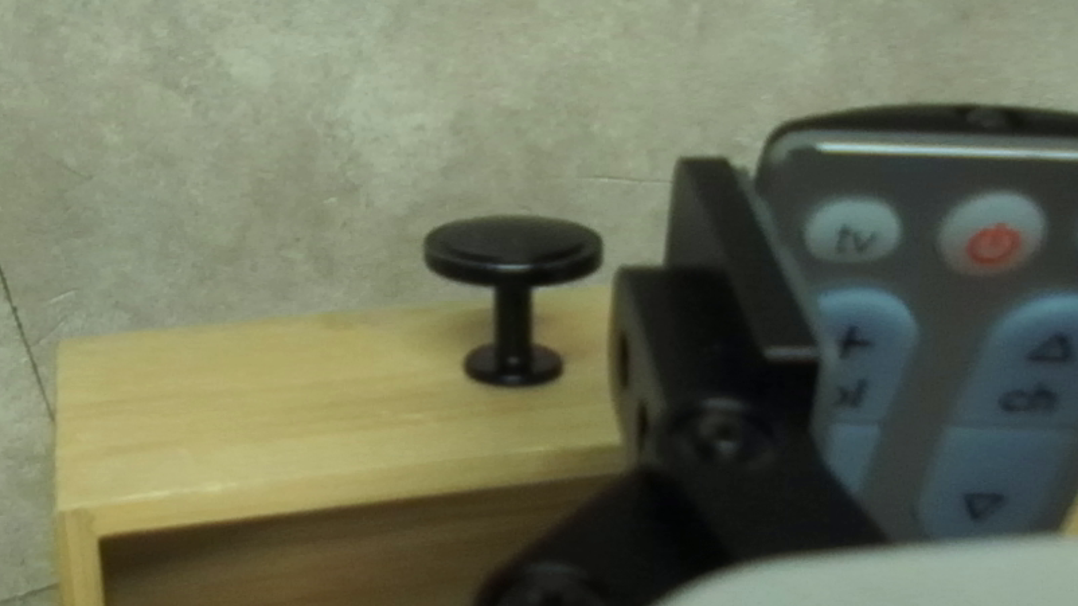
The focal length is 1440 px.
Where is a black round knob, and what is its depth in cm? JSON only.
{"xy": [514, 251], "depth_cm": 23.5}
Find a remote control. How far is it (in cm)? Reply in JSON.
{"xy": [988, 231], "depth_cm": 15.6}
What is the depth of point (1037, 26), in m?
0.388
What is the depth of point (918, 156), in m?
0.152
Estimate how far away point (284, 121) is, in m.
0.352
